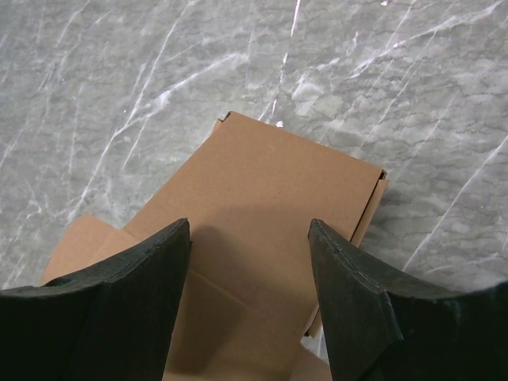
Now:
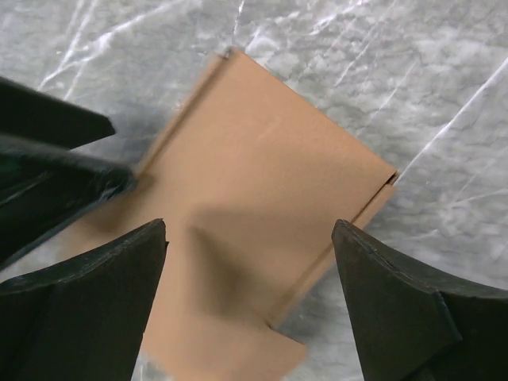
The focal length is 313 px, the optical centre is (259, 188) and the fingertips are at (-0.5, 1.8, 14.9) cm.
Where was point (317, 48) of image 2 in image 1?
[359, 89]
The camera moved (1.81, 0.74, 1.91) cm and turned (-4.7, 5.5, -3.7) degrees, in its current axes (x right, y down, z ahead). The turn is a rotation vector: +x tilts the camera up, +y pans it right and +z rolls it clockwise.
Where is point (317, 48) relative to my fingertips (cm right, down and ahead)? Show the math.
Match in image 1: (359, 89)
Lens distortion: small
Corrected for the turn = (359, 89) rotated by (4.7, -5.5, 3.7) degrees = (336, 69)
Disparity in y = 69 − 48 = 21 px
Pixels from centre = 69 − 188 = -119 px
Depth = (focal length × move down − pixels from centre × move ahead) / disparity = (313 × 0.74 − (-119) × 1.91) / 21 = (231.62 − (-227.29)) / 21 = 458.91 / 21 = 21.9 cm
Right of the camera = (x − centre x) × depth / focal length = (317 − 259) × 21.9 / 313 = 4.1 cm
Down from the camera = (y − centre y) × depth / focal length = (48 − 188) × 21.9 / 313 = -9.8 cm
Offset = (right, down, depth) − fingertips = (4.1, -9.8, 21.9) − (-0.5, 1.8, 14.9) = (4.6, -11.6, 7.0) cm
If I closed now, would that point be between the fingertips? no
